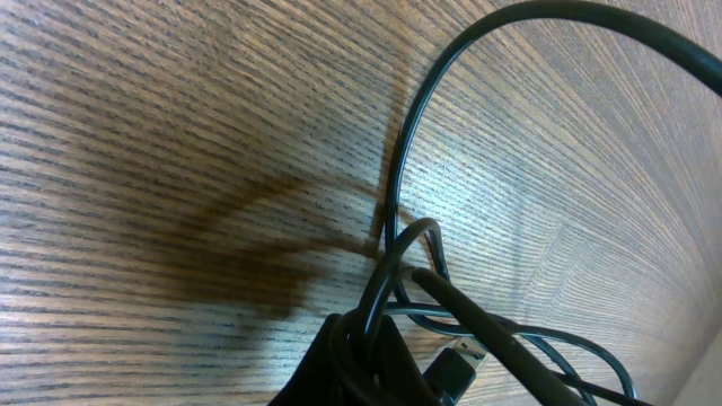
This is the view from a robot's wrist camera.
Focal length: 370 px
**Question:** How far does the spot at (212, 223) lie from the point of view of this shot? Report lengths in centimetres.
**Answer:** 7.9 cm

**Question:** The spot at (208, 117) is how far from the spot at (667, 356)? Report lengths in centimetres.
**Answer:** 67.1 cm

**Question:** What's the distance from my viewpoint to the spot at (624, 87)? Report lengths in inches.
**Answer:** 6.2 in

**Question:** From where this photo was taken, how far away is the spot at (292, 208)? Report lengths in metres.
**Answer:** 0.088 m

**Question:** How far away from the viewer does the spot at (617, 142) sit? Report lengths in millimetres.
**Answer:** 174 mm

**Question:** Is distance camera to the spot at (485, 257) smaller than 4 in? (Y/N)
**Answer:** N

